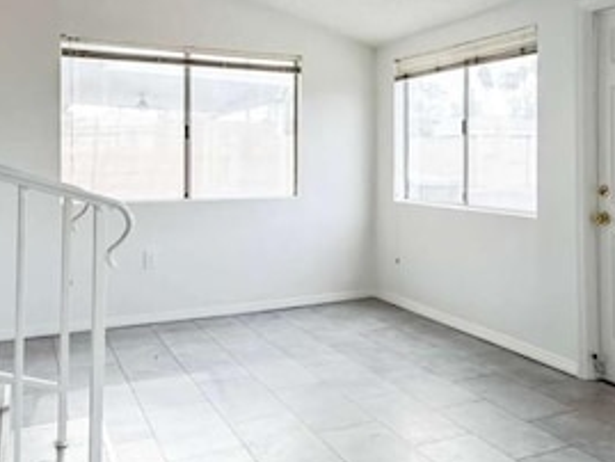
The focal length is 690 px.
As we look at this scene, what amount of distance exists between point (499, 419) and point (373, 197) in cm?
291

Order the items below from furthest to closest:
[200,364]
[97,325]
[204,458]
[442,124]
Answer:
[442,124] → [200,364] → [204,458] → [97,325]

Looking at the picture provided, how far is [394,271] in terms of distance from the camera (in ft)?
18.7

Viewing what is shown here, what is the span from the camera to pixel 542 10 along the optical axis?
3.84m

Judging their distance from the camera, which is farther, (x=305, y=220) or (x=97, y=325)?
(x=305, y=220)

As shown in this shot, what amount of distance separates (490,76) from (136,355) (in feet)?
9.48

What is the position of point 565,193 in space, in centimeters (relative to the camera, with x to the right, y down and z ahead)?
(149, -22, 380)

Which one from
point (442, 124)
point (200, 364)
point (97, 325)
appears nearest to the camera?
point (97, 325)

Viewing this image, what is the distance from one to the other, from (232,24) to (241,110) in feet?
2.19

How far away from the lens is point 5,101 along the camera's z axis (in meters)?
4.66

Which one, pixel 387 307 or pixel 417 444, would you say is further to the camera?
pixel 387 307

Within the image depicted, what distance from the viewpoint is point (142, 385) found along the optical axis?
156 inches

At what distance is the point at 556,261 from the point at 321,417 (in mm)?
1618

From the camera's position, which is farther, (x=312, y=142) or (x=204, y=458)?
(x=312, y=142)

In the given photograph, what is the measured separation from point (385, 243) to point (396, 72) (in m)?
1.44

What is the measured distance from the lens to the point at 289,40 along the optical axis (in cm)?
541

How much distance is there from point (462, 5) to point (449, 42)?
1.51ft

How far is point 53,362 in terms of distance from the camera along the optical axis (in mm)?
4411

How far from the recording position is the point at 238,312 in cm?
550

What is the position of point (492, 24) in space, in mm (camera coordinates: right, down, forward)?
(1220, -1359, 4297)

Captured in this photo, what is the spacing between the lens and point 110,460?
265 cm

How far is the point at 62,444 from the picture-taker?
257 cm

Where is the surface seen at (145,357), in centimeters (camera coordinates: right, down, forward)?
(-96, 75, 447)
